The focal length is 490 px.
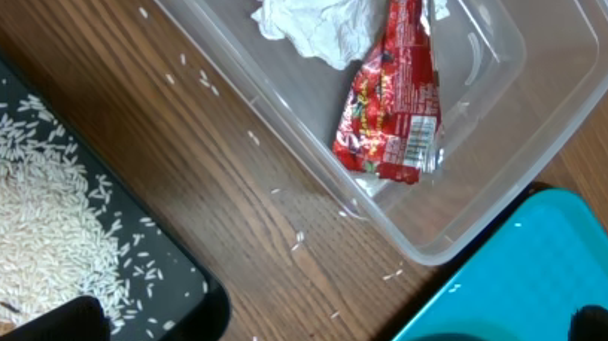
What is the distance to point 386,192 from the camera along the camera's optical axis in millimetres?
334

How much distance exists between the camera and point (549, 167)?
0.384 m

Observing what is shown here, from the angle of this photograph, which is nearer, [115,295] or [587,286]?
[115,295]

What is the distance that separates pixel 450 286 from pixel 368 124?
0.148 m

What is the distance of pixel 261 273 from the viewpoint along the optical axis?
325 mm

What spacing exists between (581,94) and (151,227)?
26.4 centimetres

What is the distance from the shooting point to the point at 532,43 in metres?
0.332

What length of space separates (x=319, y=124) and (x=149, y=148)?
4.15 inches

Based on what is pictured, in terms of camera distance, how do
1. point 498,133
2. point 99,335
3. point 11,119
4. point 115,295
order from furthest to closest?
point 498,133 → point 115,295 → point 11,119 → point 99,335

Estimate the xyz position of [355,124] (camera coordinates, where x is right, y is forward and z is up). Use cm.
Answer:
(3.4, 31.0, 3.0)

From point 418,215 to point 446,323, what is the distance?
12.4 centimetres

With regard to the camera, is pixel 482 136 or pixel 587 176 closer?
pixel 482 136

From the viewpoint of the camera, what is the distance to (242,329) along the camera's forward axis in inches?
12.83

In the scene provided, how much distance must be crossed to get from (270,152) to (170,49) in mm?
87

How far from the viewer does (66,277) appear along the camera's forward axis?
0.287m

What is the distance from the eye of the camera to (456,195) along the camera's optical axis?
28.0 centimetres

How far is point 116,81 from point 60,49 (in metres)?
0.033

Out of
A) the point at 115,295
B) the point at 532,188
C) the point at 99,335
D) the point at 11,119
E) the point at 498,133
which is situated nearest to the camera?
the point at 99,335

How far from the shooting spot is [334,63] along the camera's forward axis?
309 mm

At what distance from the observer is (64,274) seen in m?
0.287

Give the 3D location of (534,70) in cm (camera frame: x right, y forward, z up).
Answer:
(16.7, 33.7, 7.3)

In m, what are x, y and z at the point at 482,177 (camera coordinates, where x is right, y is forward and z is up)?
(0.102, 0.271, -0.004)

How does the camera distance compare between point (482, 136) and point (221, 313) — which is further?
point (482, 136)
